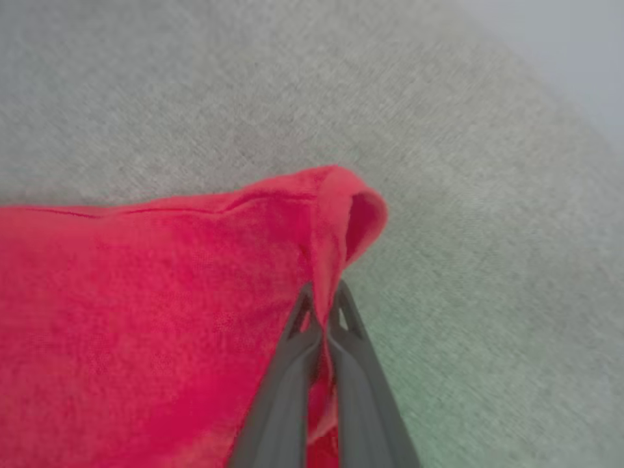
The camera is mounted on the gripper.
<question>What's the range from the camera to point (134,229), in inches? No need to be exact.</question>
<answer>5 inches</answer>
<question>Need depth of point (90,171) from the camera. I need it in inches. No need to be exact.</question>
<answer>5 inches</answer>
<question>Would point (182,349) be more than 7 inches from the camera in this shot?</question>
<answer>no</answer>
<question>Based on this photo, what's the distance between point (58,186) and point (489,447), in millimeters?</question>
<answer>211 millimeters</answer>
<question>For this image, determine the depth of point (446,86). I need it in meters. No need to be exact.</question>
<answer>0.15 meters</answer>
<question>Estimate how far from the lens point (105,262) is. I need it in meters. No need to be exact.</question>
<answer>0.11 meters</answer>
